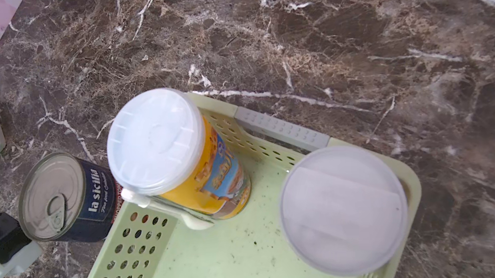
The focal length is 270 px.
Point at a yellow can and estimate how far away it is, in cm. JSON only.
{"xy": [170, 158], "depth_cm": 16.1}
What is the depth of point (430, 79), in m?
0.263
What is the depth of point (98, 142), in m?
0.381
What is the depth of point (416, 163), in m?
0.250
